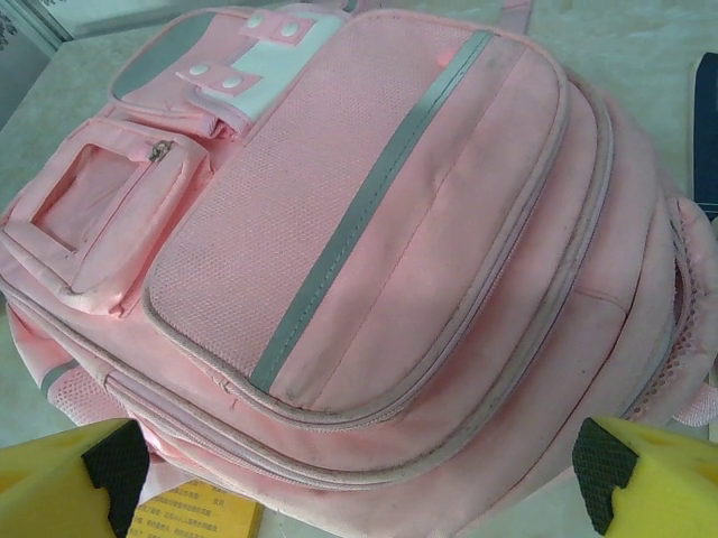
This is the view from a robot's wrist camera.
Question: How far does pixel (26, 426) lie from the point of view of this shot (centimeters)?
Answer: Somewhere near 36.7 cm.

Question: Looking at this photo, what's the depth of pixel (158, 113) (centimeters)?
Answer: 28.5 cm.

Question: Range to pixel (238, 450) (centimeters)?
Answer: Estimated at 19.6 cm.

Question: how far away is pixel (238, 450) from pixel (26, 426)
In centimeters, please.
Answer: The distance is about 28.8 cm.

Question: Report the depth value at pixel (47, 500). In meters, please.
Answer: It's 0.066 m away.

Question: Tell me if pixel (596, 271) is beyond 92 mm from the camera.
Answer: yes

